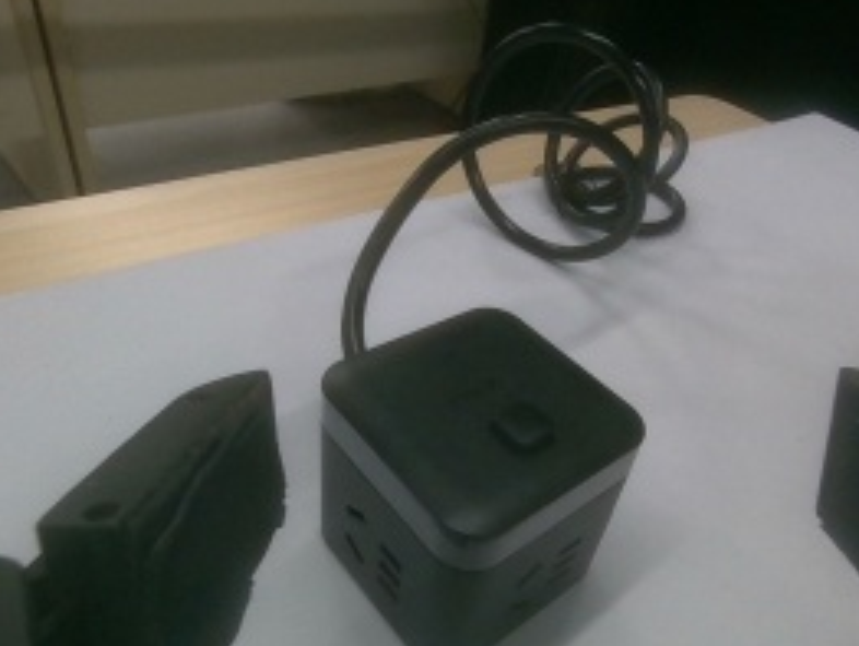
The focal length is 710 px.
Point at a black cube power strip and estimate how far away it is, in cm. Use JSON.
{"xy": [480, 437], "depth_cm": 15.5}
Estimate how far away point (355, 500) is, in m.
0.168
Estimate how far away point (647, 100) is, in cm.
29.0
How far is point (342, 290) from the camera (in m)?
0.284
